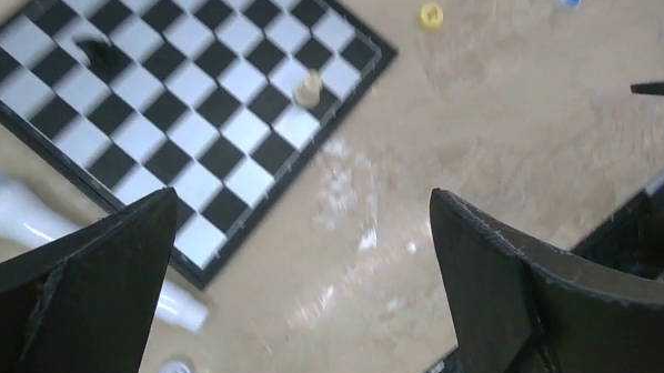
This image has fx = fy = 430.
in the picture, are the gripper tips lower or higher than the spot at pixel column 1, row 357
higher
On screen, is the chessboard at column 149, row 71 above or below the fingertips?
above
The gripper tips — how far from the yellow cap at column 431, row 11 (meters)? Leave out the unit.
0.416
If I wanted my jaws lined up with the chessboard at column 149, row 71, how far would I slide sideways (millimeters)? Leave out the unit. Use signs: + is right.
-163
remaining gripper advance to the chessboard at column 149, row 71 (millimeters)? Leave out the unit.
243
